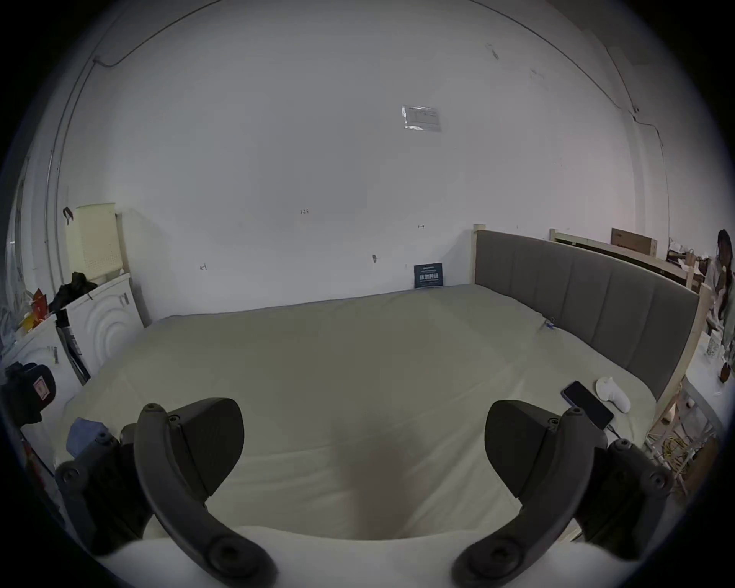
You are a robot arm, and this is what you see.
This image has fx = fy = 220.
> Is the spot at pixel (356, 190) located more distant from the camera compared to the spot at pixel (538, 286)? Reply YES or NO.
YES
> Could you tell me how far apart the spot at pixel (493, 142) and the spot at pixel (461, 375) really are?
141.1 cm
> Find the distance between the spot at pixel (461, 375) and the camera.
49.9 cm
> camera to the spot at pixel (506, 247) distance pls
86.3 cm
